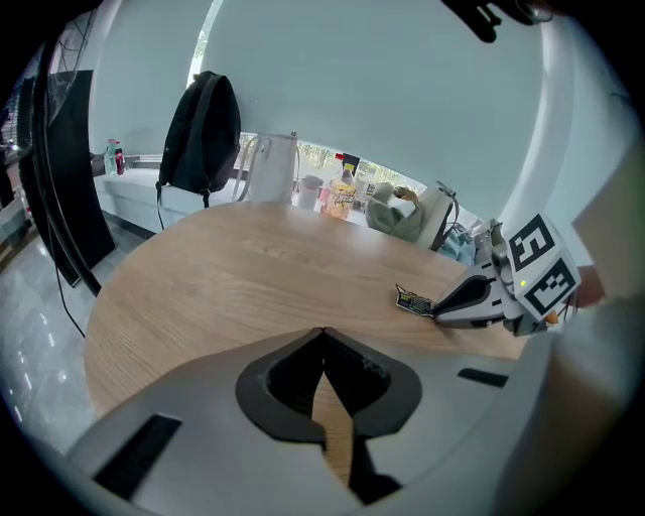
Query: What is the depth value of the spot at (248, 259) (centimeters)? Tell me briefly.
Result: The range from the camera to the spot at (248, 259) is 20 centimeters.
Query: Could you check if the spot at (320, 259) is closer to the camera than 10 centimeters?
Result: No
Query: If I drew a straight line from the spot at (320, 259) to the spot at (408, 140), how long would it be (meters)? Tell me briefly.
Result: The distance separating the spot at (320, 259) and the spot at (408, 140) is roughly 0.61 meters.
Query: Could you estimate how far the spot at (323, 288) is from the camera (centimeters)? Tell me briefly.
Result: The z-distance from the camera to the spot at (323, 288) is 19 centimeters.
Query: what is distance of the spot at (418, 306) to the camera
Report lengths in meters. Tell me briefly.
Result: The range from the camera to the spot at (418, 306) is 0.20 meters.
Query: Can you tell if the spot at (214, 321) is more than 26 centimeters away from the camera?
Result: No
